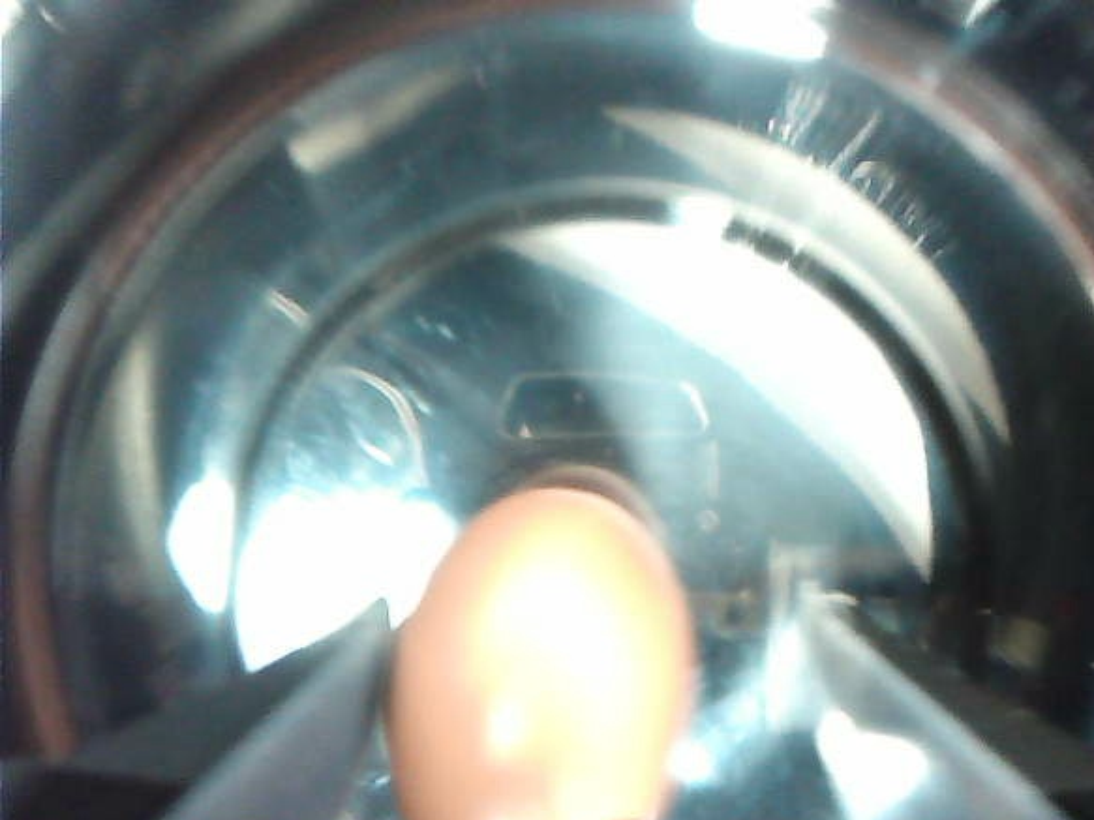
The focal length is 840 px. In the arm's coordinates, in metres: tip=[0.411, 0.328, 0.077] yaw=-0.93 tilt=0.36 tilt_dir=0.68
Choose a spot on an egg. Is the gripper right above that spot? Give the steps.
Egg: pixel (541, 687)
Spot straight below the gripper: (614, 611)
Error right in the image: about -0.008 m
Error up in the image: about -0.001 m
Image right, in the arm's axes = (cos(yaw), sin(yaw)) = (cos(-0.93), sin(-0.93)) = (0.598, -0.802)
Image up, in the arm's axes = (-sin(yaw), cos(yaw)) = (0.802, 0.598)
Move = error right * image right + error up * image up = -0.008 * (0.598, -0.802) + (-0.001) * (0.802, 0.598) = (-0.006, 0.006) m
New position = tip + move = (0.411, 0.328) + (-0.006, 0.006) = (0.405, 0.334) m
Length of the move = sqrt((-0.006)^2 + 0.006^2) = 0.008 m
Lined up (within 0.02 m)? 0.008 < 0.02, so yes
